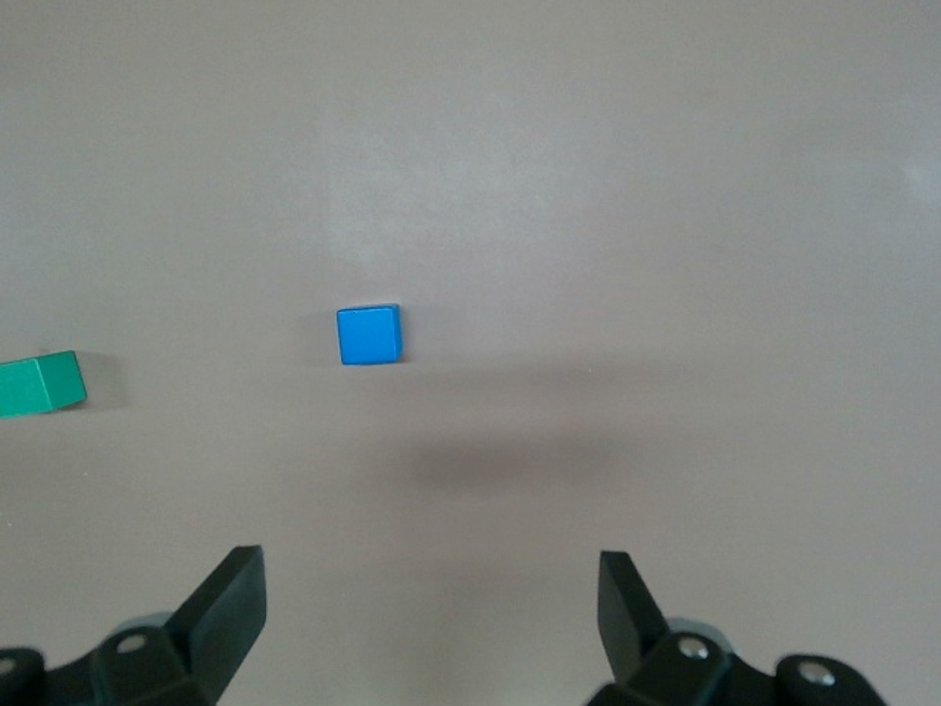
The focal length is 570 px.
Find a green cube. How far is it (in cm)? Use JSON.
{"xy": [43, 384], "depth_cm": 50.9}
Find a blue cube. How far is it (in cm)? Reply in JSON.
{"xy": [369, 334], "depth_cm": 50.2}
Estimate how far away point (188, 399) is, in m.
0.56
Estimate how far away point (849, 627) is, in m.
0.60
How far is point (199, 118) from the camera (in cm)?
52.0
